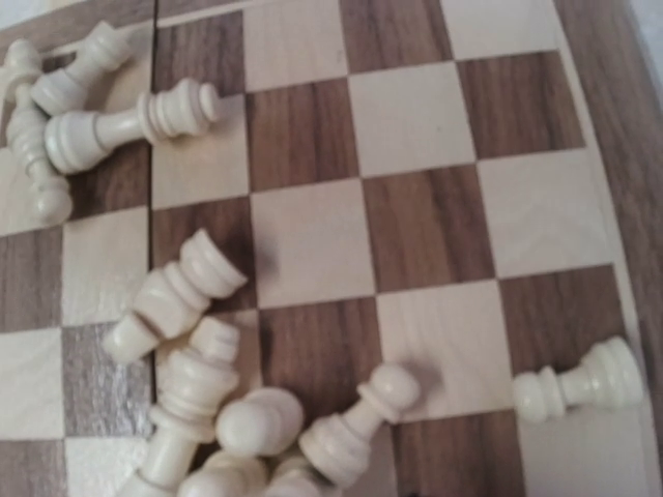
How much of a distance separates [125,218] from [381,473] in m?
0.10

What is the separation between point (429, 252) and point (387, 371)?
0.106ft

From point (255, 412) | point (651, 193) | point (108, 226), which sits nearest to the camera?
point (255, 412)

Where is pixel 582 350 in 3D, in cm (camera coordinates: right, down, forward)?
(6.1, 2.4, 11.7)

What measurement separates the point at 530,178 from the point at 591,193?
16 millimetres

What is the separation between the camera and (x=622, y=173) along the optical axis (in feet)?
0.41

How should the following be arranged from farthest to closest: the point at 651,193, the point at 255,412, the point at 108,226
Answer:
1. the point at 108,226
2. the point at 651,193
3. the point at 255,412

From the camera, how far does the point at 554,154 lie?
129mm

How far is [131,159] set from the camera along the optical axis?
14.7 cm

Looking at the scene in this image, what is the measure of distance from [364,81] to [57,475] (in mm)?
138

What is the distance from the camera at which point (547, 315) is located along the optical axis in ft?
0.40

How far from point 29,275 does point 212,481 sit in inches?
3.48

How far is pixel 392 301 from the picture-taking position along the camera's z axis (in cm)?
12.7

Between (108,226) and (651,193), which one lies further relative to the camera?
(108,226)

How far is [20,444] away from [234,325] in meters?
0.07

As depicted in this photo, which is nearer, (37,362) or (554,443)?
(554,443)

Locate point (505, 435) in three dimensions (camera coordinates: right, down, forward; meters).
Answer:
(0.041, 0.043, 0.116)

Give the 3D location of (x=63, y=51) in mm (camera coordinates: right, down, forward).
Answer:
(-89, -67, 162)

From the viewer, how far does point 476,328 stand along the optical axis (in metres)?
0.12

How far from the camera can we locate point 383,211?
0.13 meters

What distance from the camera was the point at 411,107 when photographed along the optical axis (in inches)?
5.43

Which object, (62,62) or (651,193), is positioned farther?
(62,62)

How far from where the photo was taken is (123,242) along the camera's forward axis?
0.14 meters
